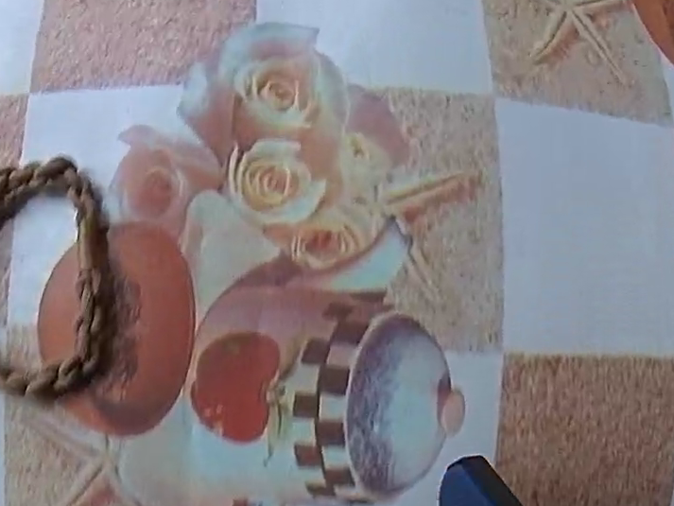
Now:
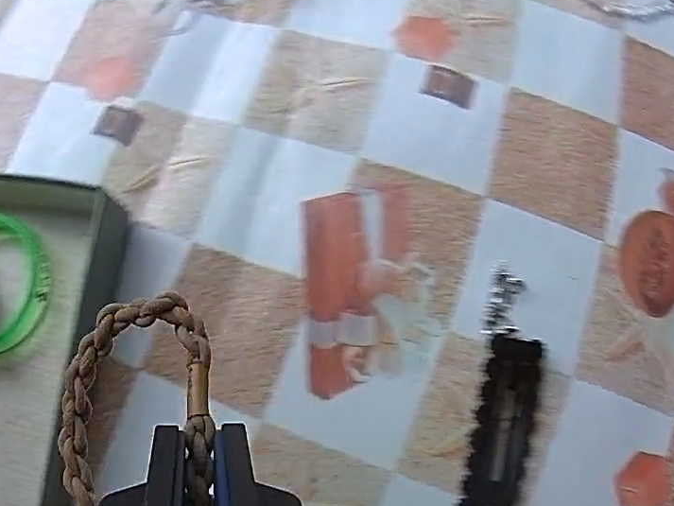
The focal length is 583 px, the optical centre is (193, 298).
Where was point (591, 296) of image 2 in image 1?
[4, 427]
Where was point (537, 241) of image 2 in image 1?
out of view
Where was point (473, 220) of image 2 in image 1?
out of view
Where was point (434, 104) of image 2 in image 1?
out of view
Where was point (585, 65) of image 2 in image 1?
out of view
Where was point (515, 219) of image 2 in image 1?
out of view
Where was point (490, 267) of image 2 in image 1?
out of view
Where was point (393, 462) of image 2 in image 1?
out of view
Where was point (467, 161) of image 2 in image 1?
out of view
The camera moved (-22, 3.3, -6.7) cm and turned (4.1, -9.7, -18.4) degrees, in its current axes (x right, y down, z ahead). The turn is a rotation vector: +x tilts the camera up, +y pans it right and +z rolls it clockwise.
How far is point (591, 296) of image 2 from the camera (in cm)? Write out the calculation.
In image 1: (4, 427)
Lens distortion: too large to triangulate
Depth ~ 22.3 cm
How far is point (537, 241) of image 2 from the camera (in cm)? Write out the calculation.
In image 1: out of view, so can't triangulate
Depth ~ 23.6 cm
